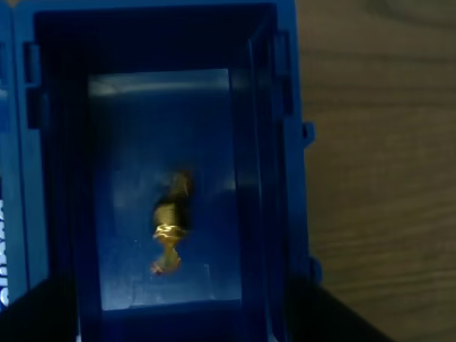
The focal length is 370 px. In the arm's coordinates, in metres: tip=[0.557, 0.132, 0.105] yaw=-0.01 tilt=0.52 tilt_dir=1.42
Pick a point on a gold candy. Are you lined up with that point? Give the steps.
Gold candy: at (172, 221)
Spot straight below the gripper: (170, 220)
Offset right in the picture ≈ 0.001 m
Offset up in the picture ≈ 0.000 m
Picture right, in the arm's axes = (cos(yaw), sin(yaw)) = (cos(-0.01), sin(-0.01)) = (1.000, -0.010)
Picture up, in the arm's axes = (-sin(yaw), cos(yaw)) = (0.010, 1.000)
Move = offset right × picture right + offset up × picture up = 0.001 × (1.000, -0.010) + 0.000 × (0.010, 1.000) = (0.001, 0.000) m
New position = tip + move = (0.557, 0.132) + (0.001, 0.000) = (0.558, 0.132) m
Distance to move = √(0.001² + 0.000²) = 0.001 m
Lined up (within 0.02 m)? 0.001 < 0.02, so yes
